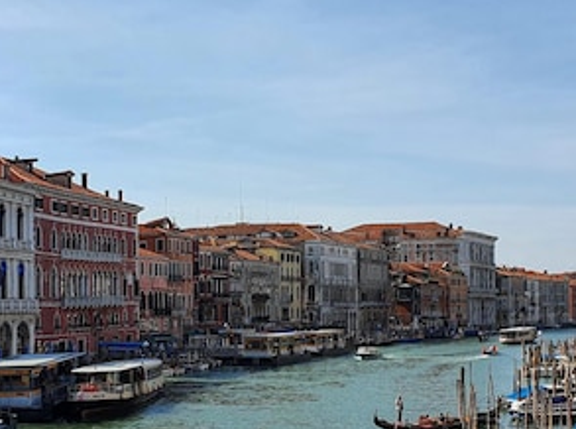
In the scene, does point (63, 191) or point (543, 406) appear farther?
point (63, 191)

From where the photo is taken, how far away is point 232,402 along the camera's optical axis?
46.5m

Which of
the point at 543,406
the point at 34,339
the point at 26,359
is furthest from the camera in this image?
the point at 34,339

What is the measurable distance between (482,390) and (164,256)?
29337mm

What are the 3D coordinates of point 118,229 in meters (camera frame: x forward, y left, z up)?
(63.58, 10.64, -0.96)

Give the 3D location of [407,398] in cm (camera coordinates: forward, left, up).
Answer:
(4891, -590, -904)

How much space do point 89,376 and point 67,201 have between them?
15.9 m

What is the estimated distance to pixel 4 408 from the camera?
127 feet

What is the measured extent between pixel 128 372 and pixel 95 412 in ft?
13.4

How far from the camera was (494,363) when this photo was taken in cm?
7902

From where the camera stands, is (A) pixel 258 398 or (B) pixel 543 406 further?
(A) pixel 258 398

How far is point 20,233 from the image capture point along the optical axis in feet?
163

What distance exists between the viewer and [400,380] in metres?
59.8

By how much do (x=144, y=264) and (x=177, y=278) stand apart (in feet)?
19.2

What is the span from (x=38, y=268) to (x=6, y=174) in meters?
5.14

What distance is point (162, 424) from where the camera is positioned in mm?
38198

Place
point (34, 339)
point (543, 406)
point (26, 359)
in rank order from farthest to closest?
point (34, 339) > point (26, 359) > point (543, 406)

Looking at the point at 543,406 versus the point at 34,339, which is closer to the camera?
the point at 543,406

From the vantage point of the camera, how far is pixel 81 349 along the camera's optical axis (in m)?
56.5

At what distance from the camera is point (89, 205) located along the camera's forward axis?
5941 cm

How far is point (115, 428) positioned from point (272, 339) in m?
39.4

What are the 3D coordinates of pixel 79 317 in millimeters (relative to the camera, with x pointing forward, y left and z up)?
(57095, 11853, -5883)

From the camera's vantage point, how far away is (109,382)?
137ft
